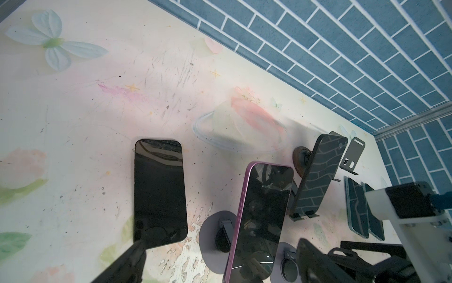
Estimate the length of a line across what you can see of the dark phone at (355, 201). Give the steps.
Actual size ≈ 14.7 cm
Opposite edges: (354, 181), (359, 235)
Size in the image = √((359 − 354)² + (235 − 181)²) = 54 px
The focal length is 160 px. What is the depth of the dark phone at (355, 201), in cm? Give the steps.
Depth = focal length × actual size ÷ size in the image = 160 × 14.7 ÷ 54 = 43.6 cm
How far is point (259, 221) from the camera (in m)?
0.188
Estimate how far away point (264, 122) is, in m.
0.413
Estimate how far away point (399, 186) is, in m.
0.159
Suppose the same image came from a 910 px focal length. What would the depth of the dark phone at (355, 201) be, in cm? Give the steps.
Depth = focal length × actual size ÷ size in the image = 910 × 14.7 ÷ 54 = 247.7 cm
